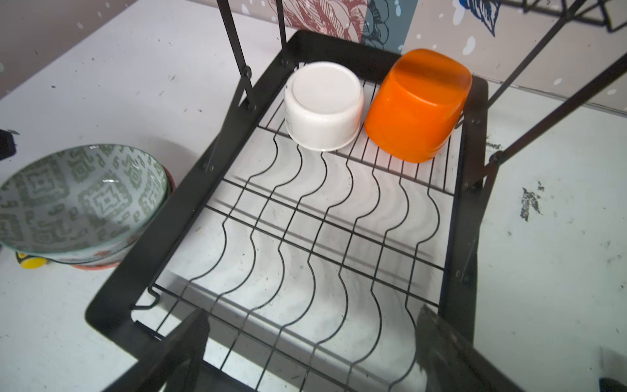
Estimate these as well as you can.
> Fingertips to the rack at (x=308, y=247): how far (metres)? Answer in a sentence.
The distance from the fingertips to the rack at (x=308, y=247) is 0.159 metres.
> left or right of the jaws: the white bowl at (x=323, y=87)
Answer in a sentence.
The lateral correction needed for the white bowl at (x=323, y=87) is to the right.
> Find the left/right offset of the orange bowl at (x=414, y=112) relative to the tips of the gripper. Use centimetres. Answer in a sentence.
To be in line with the orange bowl at (x=414, y=112), the fingertips should slide 11.6 centimetres to the right.
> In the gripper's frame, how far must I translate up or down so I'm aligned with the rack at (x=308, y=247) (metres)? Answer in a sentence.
The TCP, moving up or down in the gripper's frame to center on the rack at (x=308, y=247), needs to go 0.078 metres down.
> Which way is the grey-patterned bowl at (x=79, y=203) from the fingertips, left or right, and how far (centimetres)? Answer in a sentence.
In the left-right direction, the grey-patterned bowl at (x=79, y=203) is displaced from the claw by 24.4 centimetres to the left.
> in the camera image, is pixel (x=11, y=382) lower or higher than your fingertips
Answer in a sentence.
In the camera image, pixel (x=11, y=382) appears lower than the fingertips.
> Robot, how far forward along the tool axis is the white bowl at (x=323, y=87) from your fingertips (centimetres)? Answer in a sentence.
Depth-wise, along the approach, the white bowl at (x=323, y=87) lies in front of the fingers by 23.8 centimetres.
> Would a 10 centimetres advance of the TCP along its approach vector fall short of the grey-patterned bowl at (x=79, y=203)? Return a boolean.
True
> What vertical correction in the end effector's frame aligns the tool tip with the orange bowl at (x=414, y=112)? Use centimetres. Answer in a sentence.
The gripper's vertical error to the orange bowl at (x=414, y=112), expressed in its own frame, is 5.3 centimetres up.
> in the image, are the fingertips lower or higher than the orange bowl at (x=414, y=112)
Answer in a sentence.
The fingertips are lower in the image.
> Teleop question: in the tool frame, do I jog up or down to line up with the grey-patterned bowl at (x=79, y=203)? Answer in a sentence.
In the gripper's own frame, the vertical direction toward the grey-patterned bowl at (x=79, y=203) is down.
